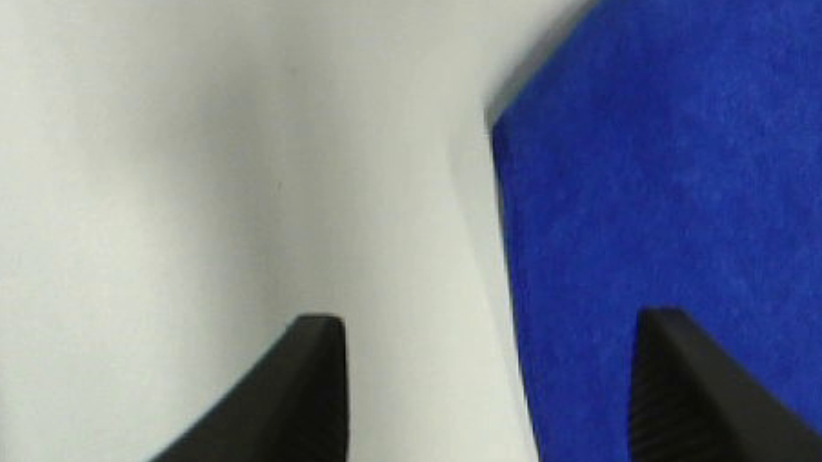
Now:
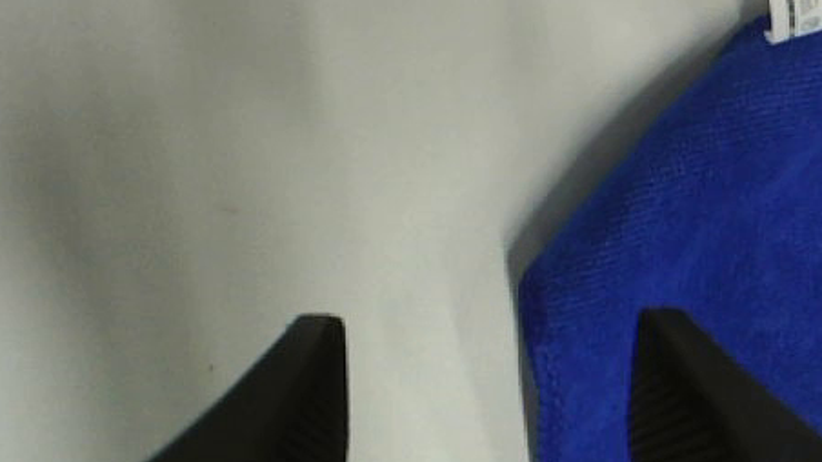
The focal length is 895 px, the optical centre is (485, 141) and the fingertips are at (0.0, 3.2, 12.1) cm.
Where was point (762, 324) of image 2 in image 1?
[680, 178]
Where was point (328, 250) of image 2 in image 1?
[361, 99]
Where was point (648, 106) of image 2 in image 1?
[583, 5]
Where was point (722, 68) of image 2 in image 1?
out of view
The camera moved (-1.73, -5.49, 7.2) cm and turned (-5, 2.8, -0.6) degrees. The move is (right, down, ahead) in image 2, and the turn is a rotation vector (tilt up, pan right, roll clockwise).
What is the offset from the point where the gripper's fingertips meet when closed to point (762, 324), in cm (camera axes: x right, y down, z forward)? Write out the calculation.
In image 1: (680, 178)
Lens distortion: small
With the camera's turn undone = (680, 178) rotated by (5, -2.8, 0.6) degrees = (635, 102)
Parallax in y = 102 - 324 = -222 px
Pixels from centre = 102 - 141 = -39 px
Depth = (focal length * move down - pixels from centre * move ahead) / parallax = (895 * (-5.49) - (-39) * 7.2) / (-222) = (-4913.55 - (-280.8)) / (-222) = -4632.75 / (-222) = 20.9 cm
Right of the camera = (x - centre x) * depth / focal length = (762 - 485) * 20.9 / 895 = 6.5 cm
Down from the camera = (y - centre y) * depth / focal length = (324 - 141) * 20.9 / 895 = 4.3 cm
From the fingertips = (right, down, depth) - fingertips = (6.5, 4.3, 20.9) - (0.0, 3.2, 12.1) = (6.5, 1.1, 8.8) cm
Would the fingertips close on that exact spot? no
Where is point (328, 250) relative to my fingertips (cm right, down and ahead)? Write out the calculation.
In image 1: (361, 99)
Lens distortion: small
With the camera's turn undone = (361, 99) rotated by (5, -2.8, 0.6) degrees = (316, 18)
Parallax in y = 18 - 250 = -232 px
Pixels from centre = 18 - 141 = -123 px
Depth = (focal length * move down - pixels from centre * move ahead) / parallax = (895 * (-5.49) - (-123) * 7.2) / (-232) = (-4913.55 - (-885.6)) / (-232) = -4027.95 / (-232) = 17.4 cm
Right of the camera = (x - centre x) * depth / focal length = (328 - 485) * 17.4 / 895 = -3.1 cm
Down from the camera = (y - centre y) * depth / focal length = (250 - 141) * 17.4 / 895 = 2.1 cm
From the fingertips = (right, down, depth) - fingertips = (-3.1, 2.1, 17.4) - (0.0, 3.2, 12.1) = (-3.1, -1.1, 5.3) cm
Would the fingertips close on that exact spot? no
